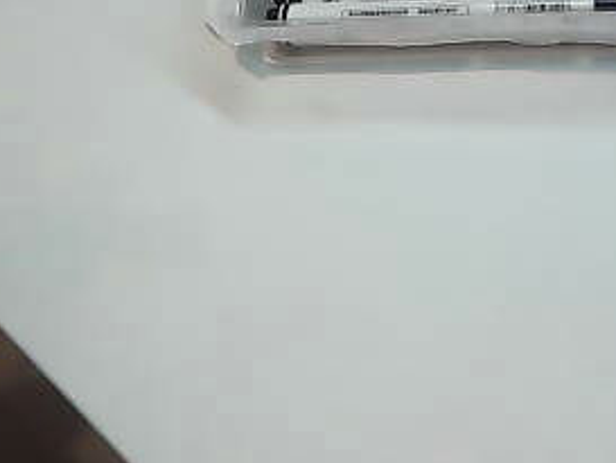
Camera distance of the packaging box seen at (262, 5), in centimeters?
36.6 centimeters.

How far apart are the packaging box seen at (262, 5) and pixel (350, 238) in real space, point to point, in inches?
3.6 inches.

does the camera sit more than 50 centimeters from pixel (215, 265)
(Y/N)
N.

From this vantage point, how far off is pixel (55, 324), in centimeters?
35.6 centimeters.

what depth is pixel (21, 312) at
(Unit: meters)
0.361 meters.

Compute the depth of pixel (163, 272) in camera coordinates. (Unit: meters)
0.354 meters.

